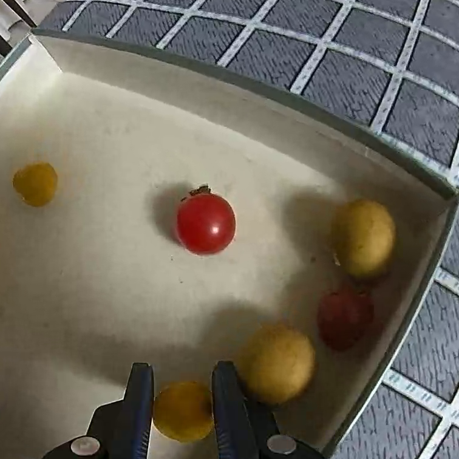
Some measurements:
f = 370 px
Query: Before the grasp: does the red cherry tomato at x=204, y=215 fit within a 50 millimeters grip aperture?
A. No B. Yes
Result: B. Yes
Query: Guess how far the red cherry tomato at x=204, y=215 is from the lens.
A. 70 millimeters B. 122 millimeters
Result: B. 122 millimeters
